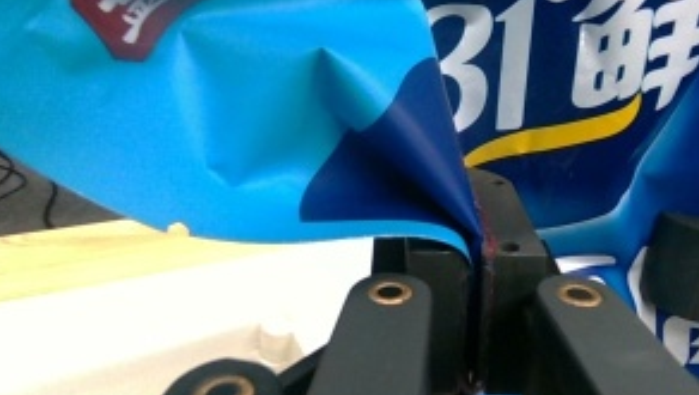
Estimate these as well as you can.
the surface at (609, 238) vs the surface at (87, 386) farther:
surface at (87, 386)
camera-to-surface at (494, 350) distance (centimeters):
8.2
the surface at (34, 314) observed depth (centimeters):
36.9
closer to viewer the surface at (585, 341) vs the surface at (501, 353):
surface at (585, 341)
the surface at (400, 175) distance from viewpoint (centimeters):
8.3
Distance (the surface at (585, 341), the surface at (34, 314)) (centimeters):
39.3
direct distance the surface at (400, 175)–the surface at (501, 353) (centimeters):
3.3
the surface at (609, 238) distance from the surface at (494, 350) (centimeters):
5.2
